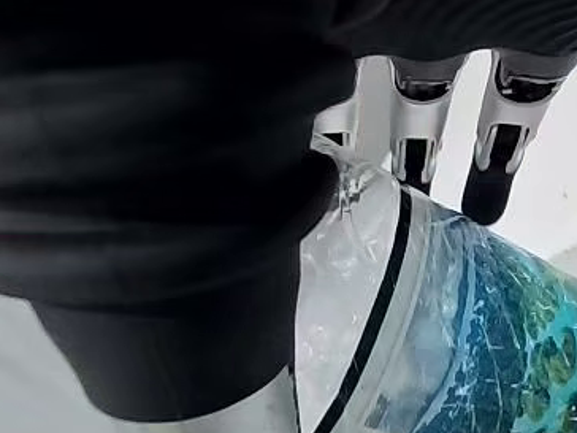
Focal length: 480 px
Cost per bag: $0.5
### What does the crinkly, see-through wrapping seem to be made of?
Clear plastic

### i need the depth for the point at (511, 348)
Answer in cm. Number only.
8

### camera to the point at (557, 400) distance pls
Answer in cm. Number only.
8

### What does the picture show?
A close-up of a robot hand with grey and black fingers beside a shiny, clear plastic package with a blue and green design, with a large dark shape on the left.

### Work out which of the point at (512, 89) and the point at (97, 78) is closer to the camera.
point at (97, 78)

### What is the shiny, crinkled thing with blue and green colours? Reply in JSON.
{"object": "plastic bag"}

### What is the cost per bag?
The cost per bag is $0.5.

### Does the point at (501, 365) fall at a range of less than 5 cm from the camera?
no

